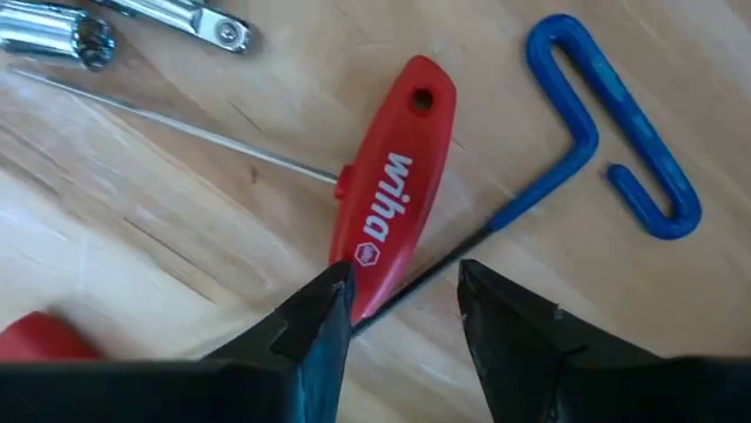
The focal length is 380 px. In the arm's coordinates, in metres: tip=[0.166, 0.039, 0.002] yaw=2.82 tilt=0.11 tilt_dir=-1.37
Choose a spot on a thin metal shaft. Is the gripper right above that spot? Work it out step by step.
Thin metal shaft: pixel (181, 126)
Spot straight below the gripper: (410, 272)
Offset right in the image ≈ -0.066 m
Offset up in the image ≈ 0.040 m
Image right, in the arm's axes = (cos(yaw), sin(yaw)) = (cos(2.82), sin(2.82)) = (-0.949, 0.316)
Image up, in the arm's axes = (-sin(yaw), cos(yaw)) = (-0.316, -0.949)
Move = offset right × image right + offset up × image up = -0.066 × (-0.949, 0.316) + 0.040 × (-0.316, -0.949) = (0.050, -0.059) m
Goal = tip + move = (0.166, 0.039) + (0.050, -0.059) = (0.216, -0.020) m
Length of the move = √(0.050² + (-0.059)²) = 0.077 m
Lined up (within 0.02 m)? 0.077 ≥ 0.02, so no
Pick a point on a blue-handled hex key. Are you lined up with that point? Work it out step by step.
Blue-handled hex key: pixel (635, 122)
Spot straight below the gripper: (410, 272)
Offset right in the image ≈ 0.061 m
Offset up in the image ≈ 0.041 m
Image right, in the arm's axes = (cos(yaw), sin(yaw)) = (cos(2.82), sin(2.82)) = (-0.949, 0.316)
Image up, in the arm's axes = (-sin(yaw), cos(yaw)) = (-0.316, -0.949)
Move = offset right × image right + offset up × image up = 0.061 × (-0.949, 0.316) + 0.041 × (-0.316, -0.949) = (-0.071, -0.020) m
Goal = tip + move = (0.166, 0.039) + (-0.071, -0.020) = (0.095, 0.019) m
Length of the move = √((-0.071)² + (-0.020)²) = 0.074 m
Lined up (within 0.02 m)? 0.074 ≥ 0.02, so no
